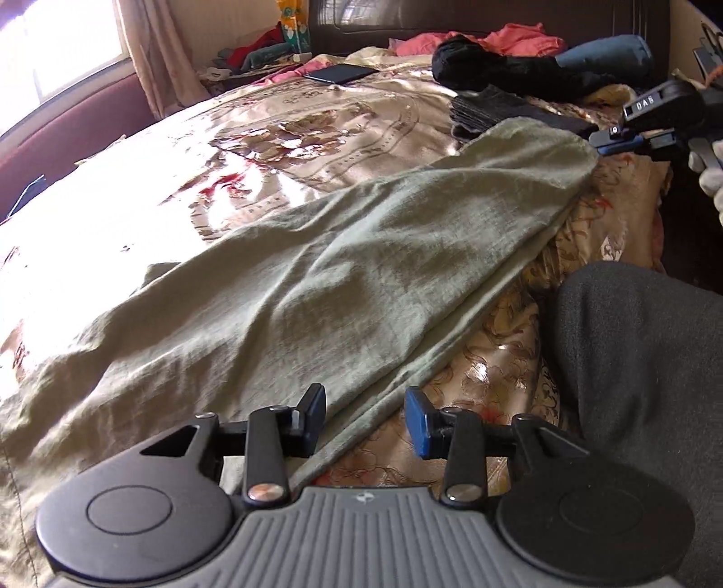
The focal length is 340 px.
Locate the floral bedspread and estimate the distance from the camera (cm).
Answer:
[316,122], 51.2 cm

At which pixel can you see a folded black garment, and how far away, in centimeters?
(497, 113), 40.6 centimeters

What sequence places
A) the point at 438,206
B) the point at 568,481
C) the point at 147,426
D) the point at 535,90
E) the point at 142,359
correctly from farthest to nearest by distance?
the point at 535,90 → the point at 438,206 → the point at 142,359 → the point at 147,426 → the point at 568,481

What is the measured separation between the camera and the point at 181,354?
0.645 feet

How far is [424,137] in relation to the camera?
0.44m

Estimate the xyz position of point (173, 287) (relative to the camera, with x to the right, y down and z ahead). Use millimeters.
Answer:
(-141, -20, 221)

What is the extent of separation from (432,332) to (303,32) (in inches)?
75.54

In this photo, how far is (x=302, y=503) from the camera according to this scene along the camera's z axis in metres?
0.06

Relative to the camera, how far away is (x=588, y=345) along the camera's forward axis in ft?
0.64

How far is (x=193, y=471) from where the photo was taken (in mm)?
62

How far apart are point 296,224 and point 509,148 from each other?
0.28 m

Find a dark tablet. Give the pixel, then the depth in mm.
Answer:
(339,73), 889 mm

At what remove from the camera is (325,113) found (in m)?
0.53

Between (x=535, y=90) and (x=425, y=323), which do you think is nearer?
(x=425, y=323)

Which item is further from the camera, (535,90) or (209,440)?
(535,90)

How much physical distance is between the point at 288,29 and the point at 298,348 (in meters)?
2.03

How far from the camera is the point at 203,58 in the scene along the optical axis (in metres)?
1.51

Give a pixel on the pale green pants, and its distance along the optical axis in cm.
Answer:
(316, 281), 23.6 cm

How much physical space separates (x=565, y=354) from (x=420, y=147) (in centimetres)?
33.3

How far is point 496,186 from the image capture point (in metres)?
0.31

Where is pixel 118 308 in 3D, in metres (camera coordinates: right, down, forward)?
(-0.190, -0.005, 0.210)
